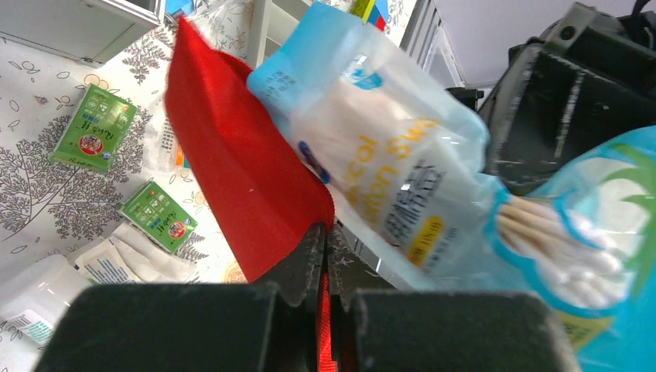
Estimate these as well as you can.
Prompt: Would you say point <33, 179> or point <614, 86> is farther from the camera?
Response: Point <33, 179>.

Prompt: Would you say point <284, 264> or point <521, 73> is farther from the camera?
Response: Point <521, 73>.

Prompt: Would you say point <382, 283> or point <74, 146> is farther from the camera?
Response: Point <74, 146>.

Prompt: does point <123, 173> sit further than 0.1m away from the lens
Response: Yep.

